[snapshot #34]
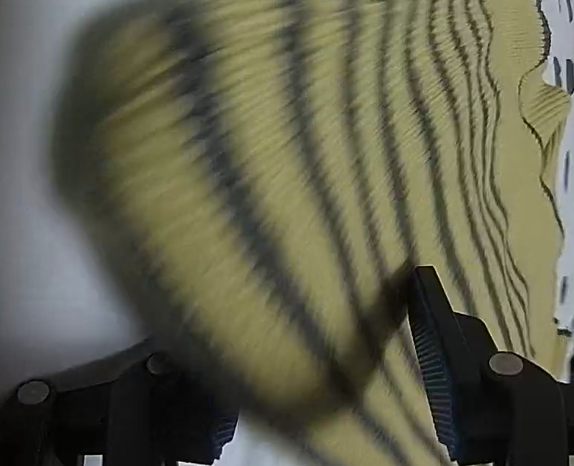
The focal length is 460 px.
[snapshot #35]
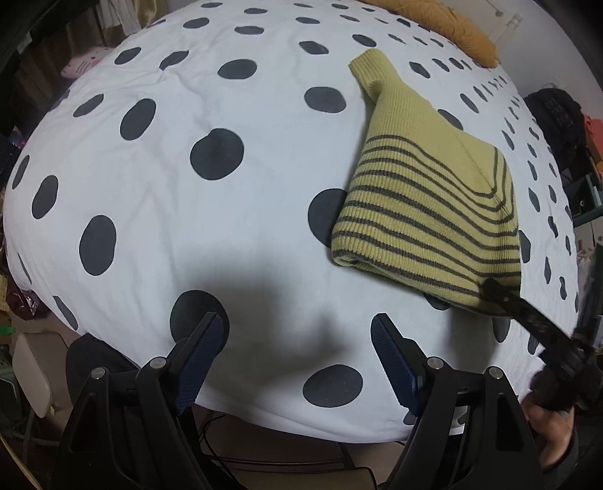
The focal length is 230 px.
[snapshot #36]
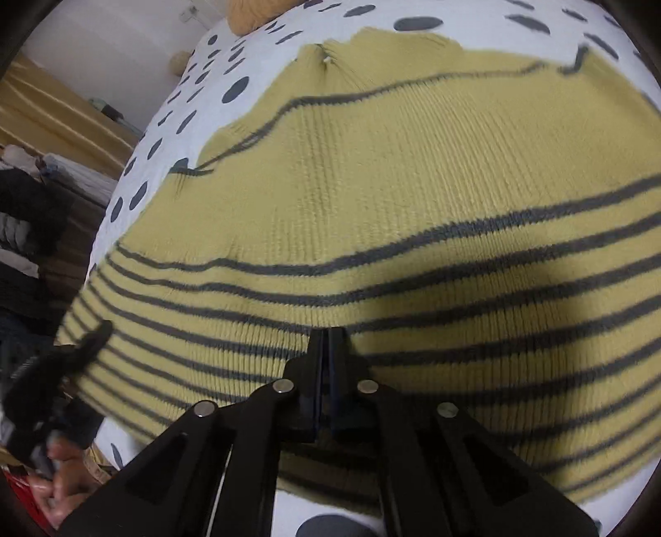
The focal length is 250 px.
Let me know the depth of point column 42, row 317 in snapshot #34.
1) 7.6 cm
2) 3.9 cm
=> 1) 7.6 cm
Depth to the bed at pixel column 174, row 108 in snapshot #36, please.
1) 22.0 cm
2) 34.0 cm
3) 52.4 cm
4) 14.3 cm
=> 3) 52.4 cm
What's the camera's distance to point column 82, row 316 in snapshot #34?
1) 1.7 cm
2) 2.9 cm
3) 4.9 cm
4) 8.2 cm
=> 4) 8.2 cm
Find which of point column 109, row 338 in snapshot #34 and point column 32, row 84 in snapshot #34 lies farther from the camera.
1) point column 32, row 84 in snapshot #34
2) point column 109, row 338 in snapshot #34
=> 2) point column 109, row 338 in snapshot #34
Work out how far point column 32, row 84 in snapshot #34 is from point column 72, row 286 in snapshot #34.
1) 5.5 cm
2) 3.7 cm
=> 2) 3.7 cm
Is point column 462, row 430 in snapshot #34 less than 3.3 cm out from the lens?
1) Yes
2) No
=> 2) No
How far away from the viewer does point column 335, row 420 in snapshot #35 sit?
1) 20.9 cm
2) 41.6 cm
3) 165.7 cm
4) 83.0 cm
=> 1) 20.9 cm
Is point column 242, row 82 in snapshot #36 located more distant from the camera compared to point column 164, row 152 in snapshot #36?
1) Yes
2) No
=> 2) No
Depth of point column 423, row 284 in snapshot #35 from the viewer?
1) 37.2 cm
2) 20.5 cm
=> 2) 20.5 cm
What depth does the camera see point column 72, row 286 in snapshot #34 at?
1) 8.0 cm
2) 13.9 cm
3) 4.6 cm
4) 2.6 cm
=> 1) 8.0 cm
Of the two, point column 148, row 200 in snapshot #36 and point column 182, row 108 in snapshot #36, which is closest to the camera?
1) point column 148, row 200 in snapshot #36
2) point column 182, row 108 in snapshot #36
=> 1) point column 148, row 200 in snapshot #36
